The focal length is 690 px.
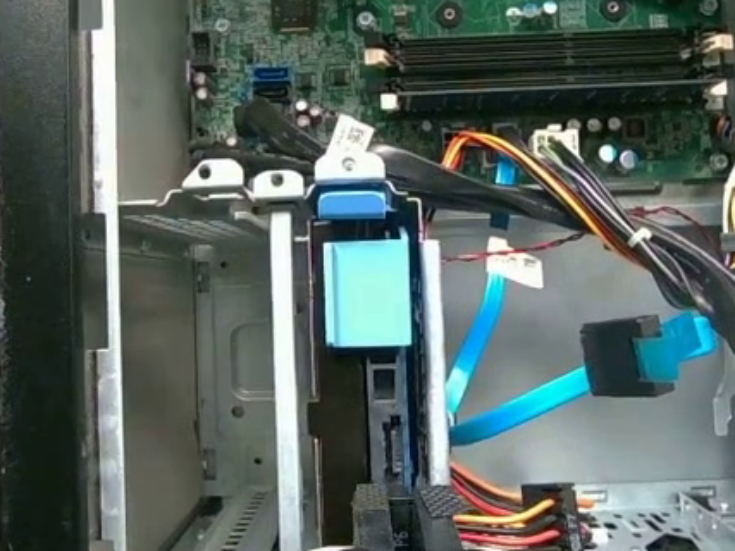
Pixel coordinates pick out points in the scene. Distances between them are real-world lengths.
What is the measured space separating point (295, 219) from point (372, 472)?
6.6cm

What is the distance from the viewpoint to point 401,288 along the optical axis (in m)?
0.169

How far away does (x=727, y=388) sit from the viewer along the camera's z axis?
265 millimetres

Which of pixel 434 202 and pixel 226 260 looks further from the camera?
pixel 226 260

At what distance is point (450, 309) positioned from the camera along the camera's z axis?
32.3 cm

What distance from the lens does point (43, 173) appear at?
0.154m

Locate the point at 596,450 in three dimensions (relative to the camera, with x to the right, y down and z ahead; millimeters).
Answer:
(108, 82, 325)

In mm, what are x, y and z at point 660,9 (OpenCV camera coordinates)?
(134, -122, 309)

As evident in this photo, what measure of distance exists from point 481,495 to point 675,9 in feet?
0.775

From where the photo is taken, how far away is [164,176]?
270 mm

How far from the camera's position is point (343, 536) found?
0.172 meters

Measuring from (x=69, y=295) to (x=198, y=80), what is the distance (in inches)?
6.91

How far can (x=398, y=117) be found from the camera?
1.012 ft

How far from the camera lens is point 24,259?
0.154 meters

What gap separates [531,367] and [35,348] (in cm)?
23.3

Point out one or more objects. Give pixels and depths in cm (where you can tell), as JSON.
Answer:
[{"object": "loose blue data cable", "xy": [644, 352]}, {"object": "disk", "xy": [367, 352], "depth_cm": 17.3}]

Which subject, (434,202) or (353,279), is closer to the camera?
(353,279)
